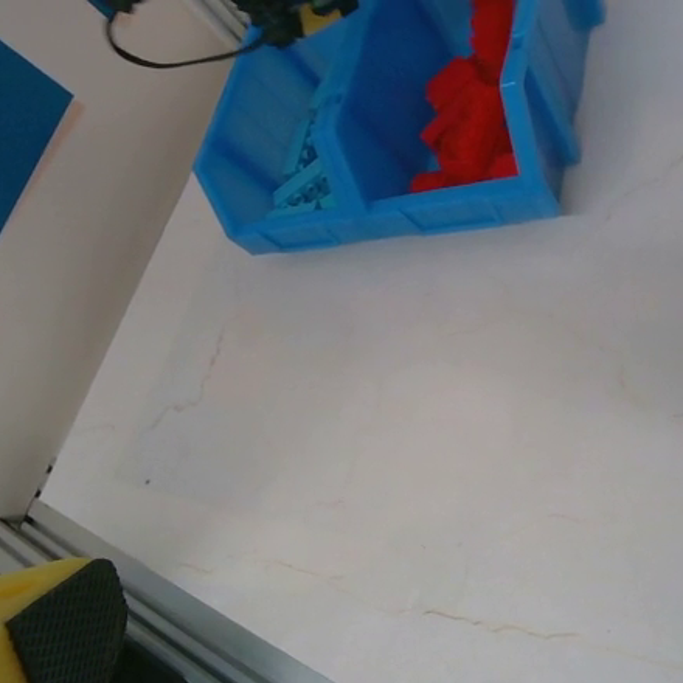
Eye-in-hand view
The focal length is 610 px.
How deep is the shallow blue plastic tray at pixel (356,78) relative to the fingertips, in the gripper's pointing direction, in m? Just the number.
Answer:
0.430
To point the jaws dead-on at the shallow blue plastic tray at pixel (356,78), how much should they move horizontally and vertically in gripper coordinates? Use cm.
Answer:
left by 4.6; up by 6.5
